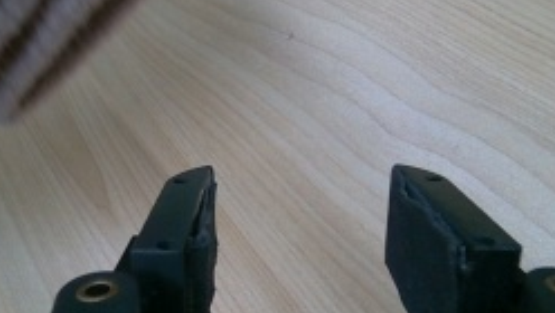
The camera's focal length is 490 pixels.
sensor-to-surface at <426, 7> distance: 22cm.
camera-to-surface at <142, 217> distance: 20cm.
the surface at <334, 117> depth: 20cm.
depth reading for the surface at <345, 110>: 20cm.
